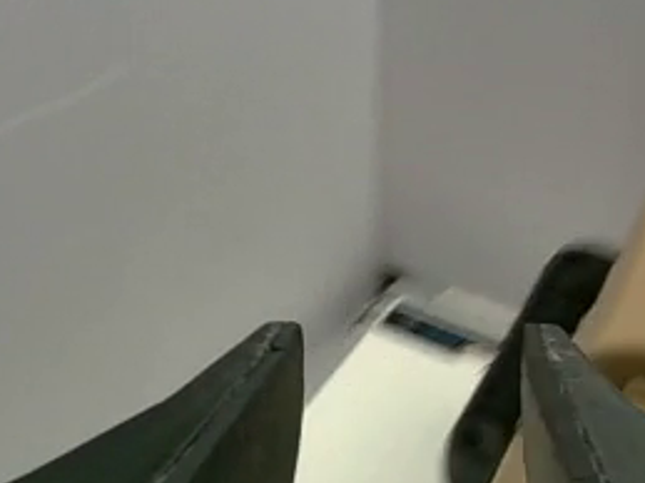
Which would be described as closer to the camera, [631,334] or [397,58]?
[631,334]

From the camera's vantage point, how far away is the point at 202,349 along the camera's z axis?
664mm

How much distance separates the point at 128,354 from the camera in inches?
23.32

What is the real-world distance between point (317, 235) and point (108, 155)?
0.262 metres

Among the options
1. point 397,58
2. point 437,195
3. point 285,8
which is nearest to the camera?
point 285,8

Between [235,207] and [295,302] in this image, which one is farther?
[295,302]

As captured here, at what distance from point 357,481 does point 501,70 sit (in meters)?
0.312

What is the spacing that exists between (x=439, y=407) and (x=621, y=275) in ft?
1.601

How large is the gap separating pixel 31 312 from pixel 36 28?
0.144 meters

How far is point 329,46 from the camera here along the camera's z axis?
677 mm

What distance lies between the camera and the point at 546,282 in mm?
403

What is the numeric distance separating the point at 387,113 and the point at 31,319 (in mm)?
364

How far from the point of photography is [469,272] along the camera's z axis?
829mm

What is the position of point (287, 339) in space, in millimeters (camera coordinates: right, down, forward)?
(-4, 13, 136)

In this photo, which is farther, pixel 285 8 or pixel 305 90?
pixel 305 90

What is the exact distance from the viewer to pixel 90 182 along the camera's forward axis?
0.514 m

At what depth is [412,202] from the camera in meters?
0.821

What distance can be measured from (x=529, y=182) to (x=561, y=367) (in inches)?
25.23

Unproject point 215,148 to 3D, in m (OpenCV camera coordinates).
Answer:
(-0.062, -0.056, 0.600)

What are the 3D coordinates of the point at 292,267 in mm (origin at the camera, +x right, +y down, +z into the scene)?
(-20, 19, 734)

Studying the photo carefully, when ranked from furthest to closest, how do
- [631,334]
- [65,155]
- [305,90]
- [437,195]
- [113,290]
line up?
[437,195] > [305,90] > [113,290] > [65,155] > [631,334]

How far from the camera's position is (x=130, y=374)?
602mm

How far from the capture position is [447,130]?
760mm
